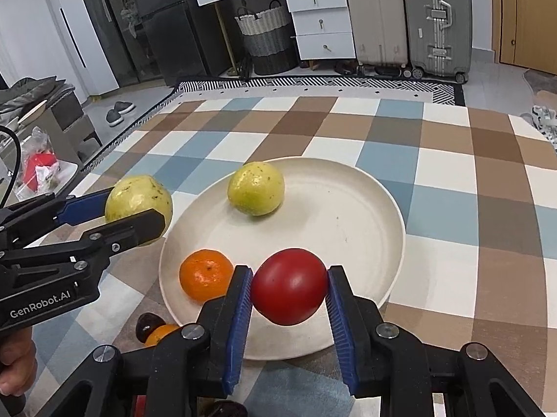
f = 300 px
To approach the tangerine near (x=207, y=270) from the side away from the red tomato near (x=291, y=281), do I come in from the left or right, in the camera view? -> left
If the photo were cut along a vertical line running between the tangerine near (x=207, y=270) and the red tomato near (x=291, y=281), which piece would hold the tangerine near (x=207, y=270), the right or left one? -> left
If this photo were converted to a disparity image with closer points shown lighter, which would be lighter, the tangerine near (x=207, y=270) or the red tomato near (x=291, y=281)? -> the red tomato
